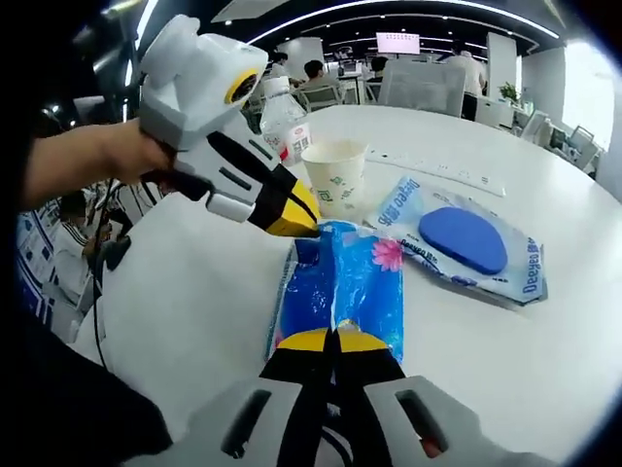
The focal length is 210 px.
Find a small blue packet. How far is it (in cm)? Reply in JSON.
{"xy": [342, 274], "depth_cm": 14.8}
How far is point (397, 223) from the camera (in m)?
0.224
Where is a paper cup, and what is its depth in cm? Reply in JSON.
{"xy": [333, 164], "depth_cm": 20.5}
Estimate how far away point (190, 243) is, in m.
0.280
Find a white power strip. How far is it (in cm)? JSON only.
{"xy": [439, 169], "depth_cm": 32.3}
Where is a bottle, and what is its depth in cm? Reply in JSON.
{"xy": [286, 133], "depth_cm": 22.4}
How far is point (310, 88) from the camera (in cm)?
207.8
